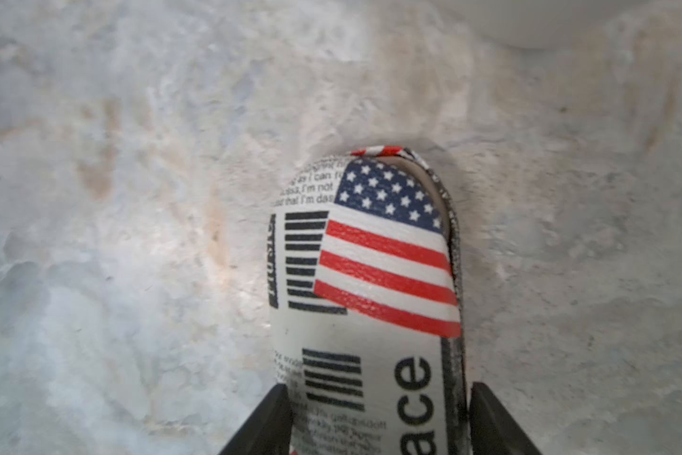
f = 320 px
Could you tell me the side and height adjustment to line the gripper up with the flag-print case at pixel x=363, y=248? (Unit: cm) Left: 0.4 cm; up: 4.7 cm
